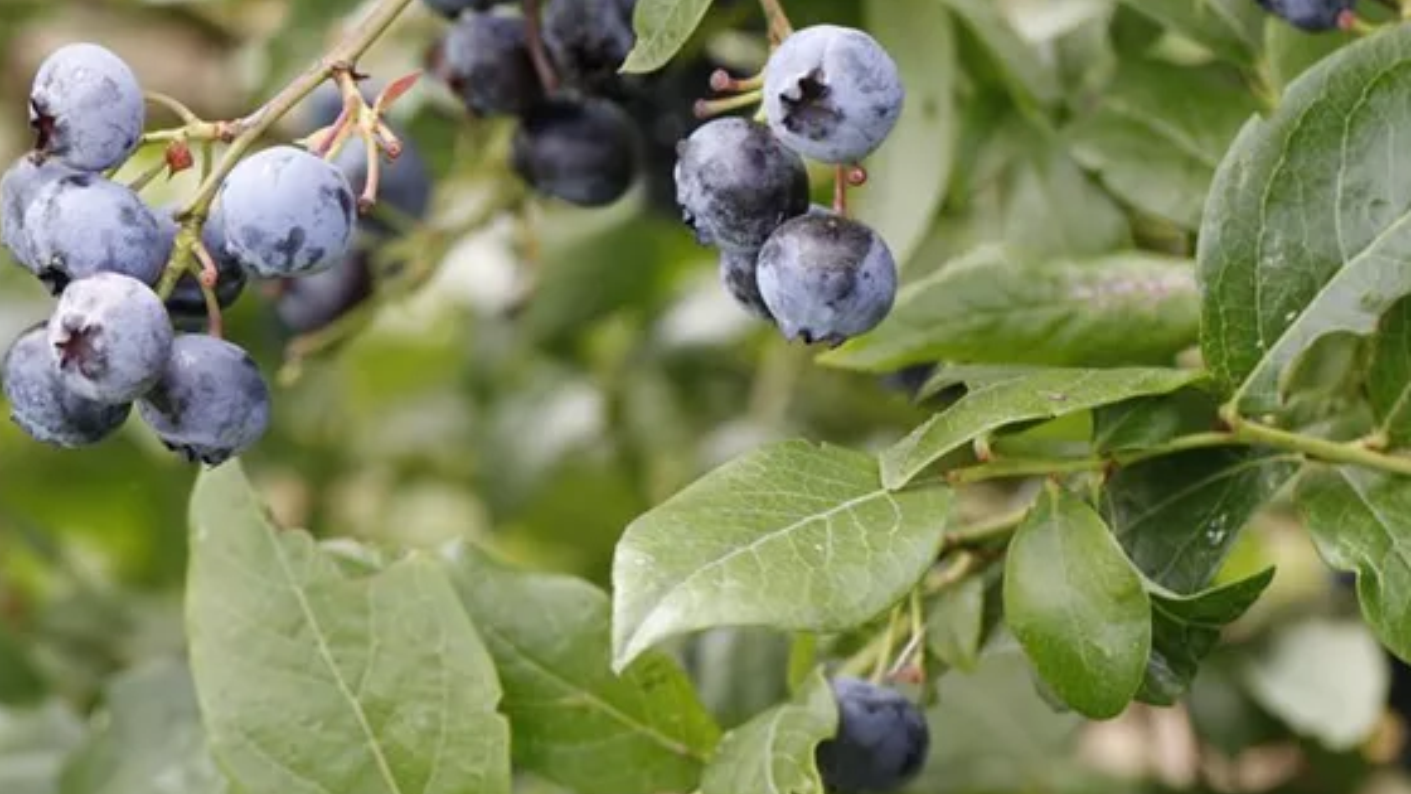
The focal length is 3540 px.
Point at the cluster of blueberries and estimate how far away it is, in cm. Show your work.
Pixel: (132, 265)
Edges: (112, 54), (177, 452)
Size in the image = sqrt((177 - 112)^2 + (452 - 54)^2) = 403 px
Real size ≈ 4.3 cm
Distance from the camera = focal length * real size / size in the image = 3540 * 4.3 / 403 = 37.8 cm
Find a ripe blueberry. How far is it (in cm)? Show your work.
Pixel: (832, 94)
Edges: (774, 54), (890, 132)
Size in the image = sqrt((890 - 774)^2 + (132 - 54)^2) = 140 px
Real size ≈ 1.5 cm
Distance from the camera = focal length * real size / size in the image = 3540 * 1.5 / 140 = 37.9 cm
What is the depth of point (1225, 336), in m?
0.396
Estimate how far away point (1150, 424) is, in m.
0.401
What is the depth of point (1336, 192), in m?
0.396
